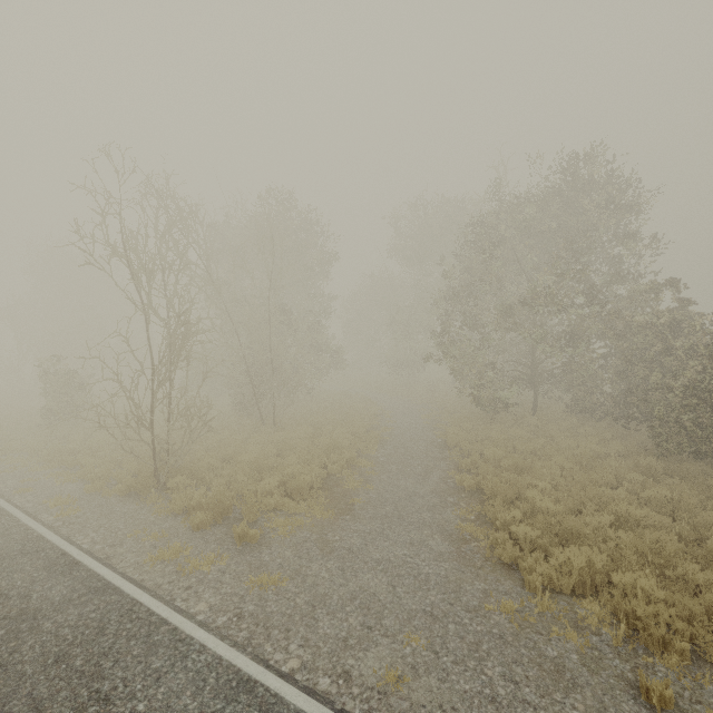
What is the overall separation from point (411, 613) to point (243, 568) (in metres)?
3.25

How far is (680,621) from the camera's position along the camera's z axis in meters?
4.86

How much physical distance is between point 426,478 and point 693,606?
676 cm

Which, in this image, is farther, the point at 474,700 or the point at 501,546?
the point at 501,546

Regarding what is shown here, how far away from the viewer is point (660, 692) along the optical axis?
4117mm

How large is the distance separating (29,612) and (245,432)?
10.8 meters

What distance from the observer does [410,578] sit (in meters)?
6.44

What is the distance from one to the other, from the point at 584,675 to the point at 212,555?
6.22 meters

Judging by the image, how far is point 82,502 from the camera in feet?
32.1

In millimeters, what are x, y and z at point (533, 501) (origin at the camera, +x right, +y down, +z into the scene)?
(4481, 3689, 9047)

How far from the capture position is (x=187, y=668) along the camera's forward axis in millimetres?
4527

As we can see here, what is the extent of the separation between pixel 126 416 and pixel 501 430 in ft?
46.6

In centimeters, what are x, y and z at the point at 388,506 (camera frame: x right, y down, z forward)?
(86, 406, 966)

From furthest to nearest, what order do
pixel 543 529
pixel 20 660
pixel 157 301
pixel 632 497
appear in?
pixel 157 301
pixel 632 497
pixel 543 529
pixel 20 660

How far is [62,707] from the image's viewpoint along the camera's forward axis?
13.2ft

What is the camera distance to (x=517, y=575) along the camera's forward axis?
6.70 m

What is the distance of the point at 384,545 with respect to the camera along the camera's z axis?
25.0ft

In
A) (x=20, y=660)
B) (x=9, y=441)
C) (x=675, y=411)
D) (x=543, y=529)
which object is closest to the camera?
(x=20, y=660)

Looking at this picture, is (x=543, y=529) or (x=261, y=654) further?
(x=543, y=529)

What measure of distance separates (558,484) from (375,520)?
562 cm

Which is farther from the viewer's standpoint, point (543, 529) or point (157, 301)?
point (157, 301)

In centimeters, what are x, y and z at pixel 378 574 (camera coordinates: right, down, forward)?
(40, 402, 658)

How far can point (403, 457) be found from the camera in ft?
44.7
